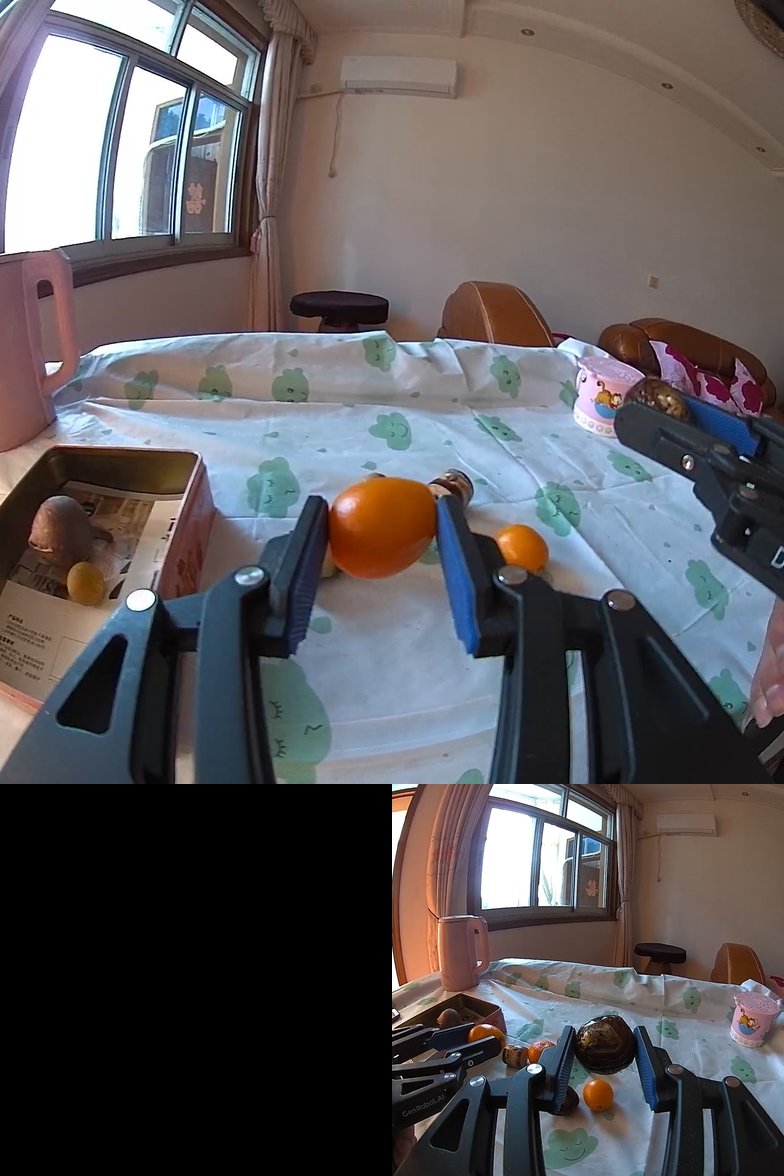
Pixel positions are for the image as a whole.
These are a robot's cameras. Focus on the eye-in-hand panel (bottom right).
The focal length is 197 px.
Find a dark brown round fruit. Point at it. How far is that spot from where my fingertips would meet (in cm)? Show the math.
Where the fingertips would meet: at (604, 1034), depth ≈ 12.9 cm
Dark brown round fruit: at (604, 1048), depth ≈ 10.0 cm
Ahead = object depth − fingertip depth = 10.0 − 12.9 = -2.9 cm
Right of the fingertips ≈ 0.0 cm
Down from the fingertips ≈ 0.0 cm
Total distance = √(ahead² + right² + down²) = √((-2.9)² + 0.0² + 0.0²) = 2.9 cm
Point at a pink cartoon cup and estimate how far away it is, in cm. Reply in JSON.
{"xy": [753, 1023], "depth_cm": 27.8}
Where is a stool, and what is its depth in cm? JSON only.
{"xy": [660, 953], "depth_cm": 200.9}
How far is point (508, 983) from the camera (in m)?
0.52
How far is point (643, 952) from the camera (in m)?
2.11
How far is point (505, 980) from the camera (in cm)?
52.5
